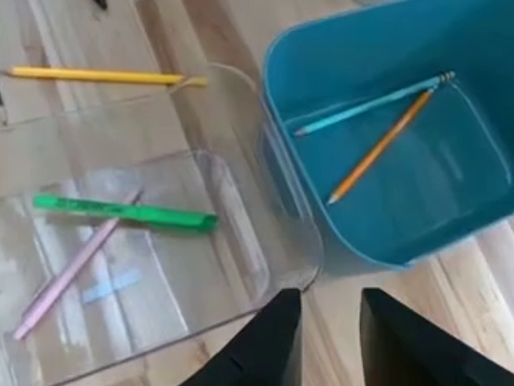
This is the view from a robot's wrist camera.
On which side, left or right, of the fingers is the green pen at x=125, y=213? left
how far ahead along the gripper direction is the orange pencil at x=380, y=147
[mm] 377 mm
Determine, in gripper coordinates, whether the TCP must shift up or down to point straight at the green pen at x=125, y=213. down
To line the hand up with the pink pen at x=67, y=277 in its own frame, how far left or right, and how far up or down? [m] 0.179 m to the left, then 0.114 m down
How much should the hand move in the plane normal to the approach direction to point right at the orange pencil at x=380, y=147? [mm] 75 mm to the right, then 44 mm down
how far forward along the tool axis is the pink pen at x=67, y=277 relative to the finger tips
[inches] 9.6 in
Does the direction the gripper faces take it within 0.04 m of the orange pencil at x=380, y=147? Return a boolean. false
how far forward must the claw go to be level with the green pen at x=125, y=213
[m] 0.280 m
